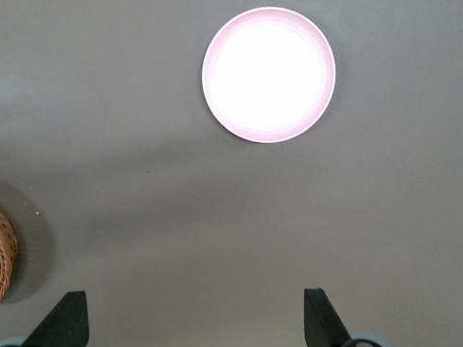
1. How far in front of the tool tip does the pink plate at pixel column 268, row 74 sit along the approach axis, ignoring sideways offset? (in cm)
I'd say 41.7 cm.
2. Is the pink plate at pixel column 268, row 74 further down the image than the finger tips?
No.
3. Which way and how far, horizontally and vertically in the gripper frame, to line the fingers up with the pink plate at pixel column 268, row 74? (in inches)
Move the gripper 3.4 in right and 5.7 in up.
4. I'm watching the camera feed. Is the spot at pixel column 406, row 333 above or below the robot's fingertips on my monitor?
The spot at pixel column 406, row 333 appears below the robot's fingertips in the image.
